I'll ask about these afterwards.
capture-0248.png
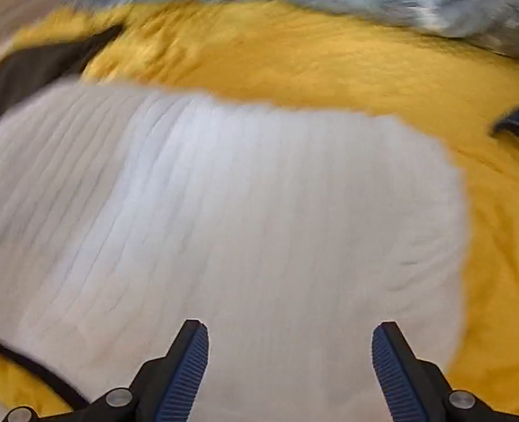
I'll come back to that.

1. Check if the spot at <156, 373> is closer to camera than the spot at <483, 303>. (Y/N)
Y
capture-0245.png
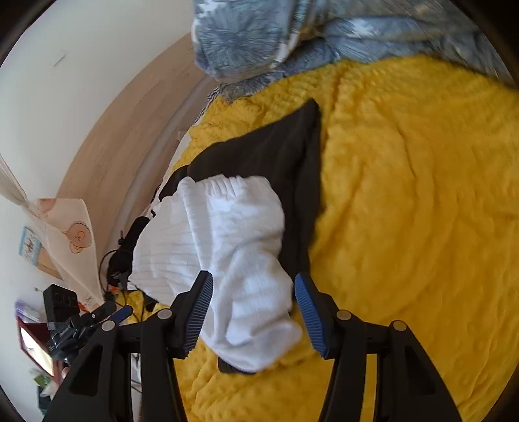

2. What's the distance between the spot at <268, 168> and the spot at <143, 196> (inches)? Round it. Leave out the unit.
28
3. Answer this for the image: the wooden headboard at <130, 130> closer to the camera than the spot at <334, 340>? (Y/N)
N
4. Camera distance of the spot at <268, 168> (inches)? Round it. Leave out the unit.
8
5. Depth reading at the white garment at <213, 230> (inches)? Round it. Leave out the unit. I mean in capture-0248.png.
8
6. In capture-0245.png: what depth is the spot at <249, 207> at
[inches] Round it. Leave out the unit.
7
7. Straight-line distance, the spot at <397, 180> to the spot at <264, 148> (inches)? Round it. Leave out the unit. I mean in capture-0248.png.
3
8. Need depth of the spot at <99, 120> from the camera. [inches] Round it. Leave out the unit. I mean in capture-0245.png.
22
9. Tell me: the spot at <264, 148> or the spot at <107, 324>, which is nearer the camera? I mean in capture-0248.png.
spot at <107, 324>
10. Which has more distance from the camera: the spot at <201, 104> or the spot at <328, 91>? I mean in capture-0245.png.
spot at <201, 104>
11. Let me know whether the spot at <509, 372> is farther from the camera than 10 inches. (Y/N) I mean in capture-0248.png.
N
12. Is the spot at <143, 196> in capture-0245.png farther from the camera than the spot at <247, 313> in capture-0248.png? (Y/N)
Y
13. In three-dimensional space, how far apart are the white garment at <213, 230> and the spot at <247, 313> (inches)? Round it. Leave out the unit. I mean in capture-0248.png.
2
